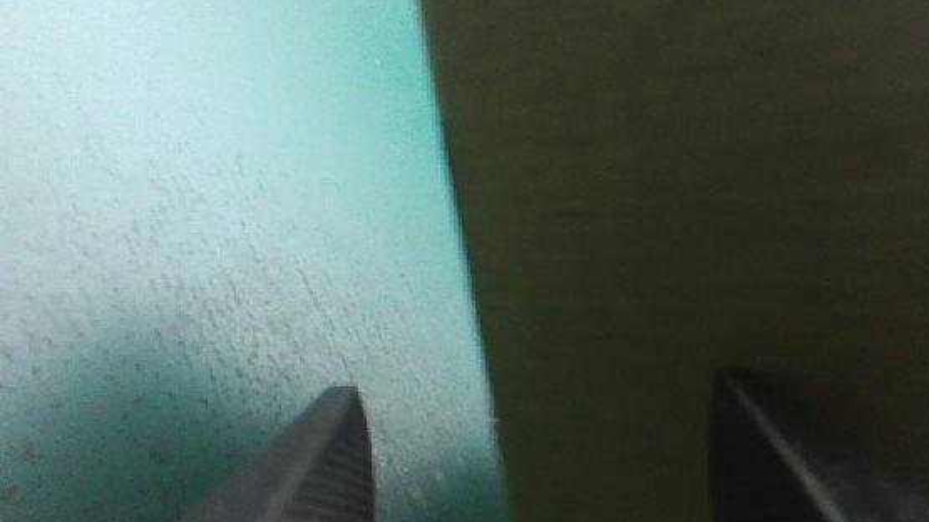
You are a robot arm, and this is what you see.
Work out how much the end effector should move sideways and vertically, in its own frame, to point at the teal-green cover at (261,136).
16.0 centimeters left; 5.8 centimeters down

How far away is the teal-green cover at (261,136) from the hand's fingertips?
42.4 centimeters

